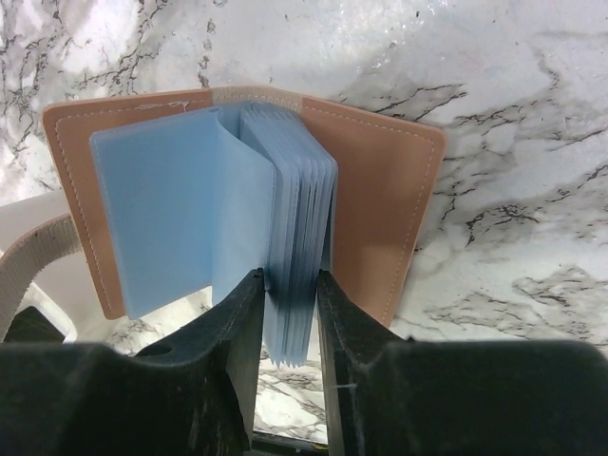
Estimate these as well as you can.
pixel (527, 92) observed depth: 0.117 m
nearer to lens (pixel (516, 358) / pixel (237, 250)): pixel (516, 358)
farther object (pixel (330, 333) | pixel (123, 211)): pixel (123, 211)
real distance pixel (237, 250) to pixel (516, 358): 0.132 m
